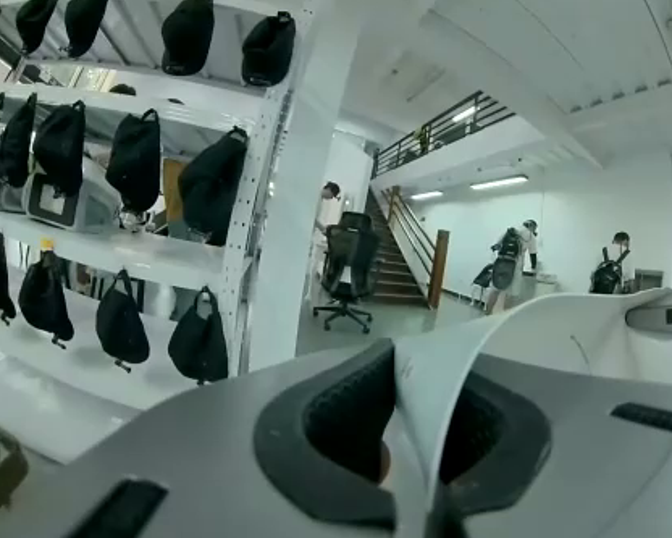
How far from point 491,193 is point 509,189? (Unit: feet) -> 1.3 ft
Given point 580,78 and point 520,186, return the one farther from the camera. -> point 520,186
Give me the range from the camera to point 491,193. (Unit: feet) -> 12.5 ft
